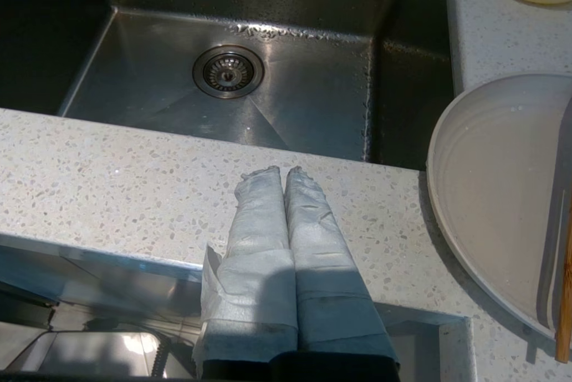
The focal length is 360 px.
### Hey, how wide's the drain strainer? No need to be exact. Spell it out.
One hundred seventeen millimetres

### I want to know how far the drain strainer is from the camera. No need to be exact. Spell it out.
Six hundred four millimetres

